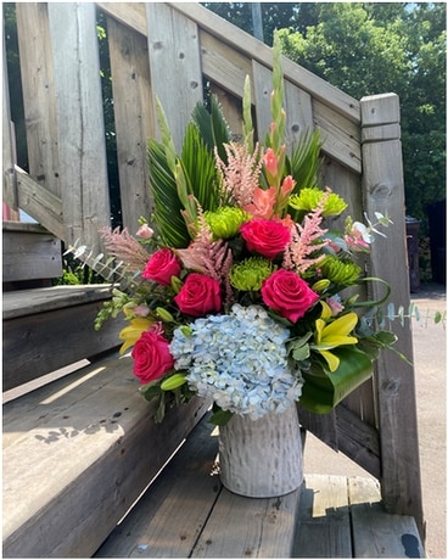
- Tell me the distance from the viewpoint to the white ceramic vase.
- 1.24 meters.
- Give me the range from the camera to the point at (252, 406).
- 1.13 meters.
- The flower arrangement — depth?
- 1.16 meters.
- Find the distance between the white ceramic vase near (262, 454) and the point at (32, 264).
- 0.81 meters.
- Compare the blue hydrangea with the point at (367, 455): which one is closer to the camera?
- The blue hydrangea.
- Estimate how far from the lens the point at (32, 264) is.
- 1.76 meters.
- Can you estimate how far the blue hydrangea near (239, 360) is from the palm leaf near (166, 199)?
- 0.31 meters.
